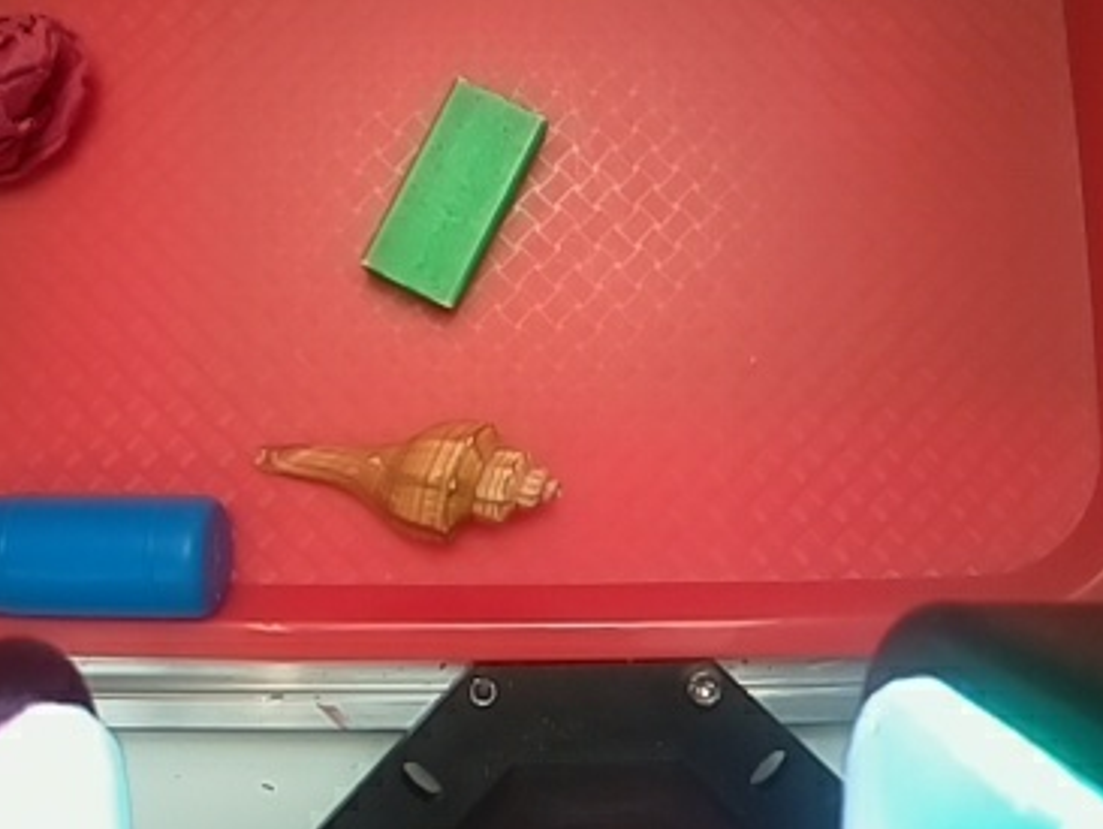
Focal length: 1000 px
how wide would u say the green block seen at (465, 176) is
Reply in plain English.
Something like 2.9 cm.

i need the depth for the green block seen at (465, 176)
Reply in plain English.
Somewhere near 28.1 cm.

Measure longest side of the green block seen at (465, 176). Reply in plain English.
Roughly 6.0 cm.

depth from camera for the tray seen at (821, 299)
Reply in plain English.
About 29.0 cm from the camera.

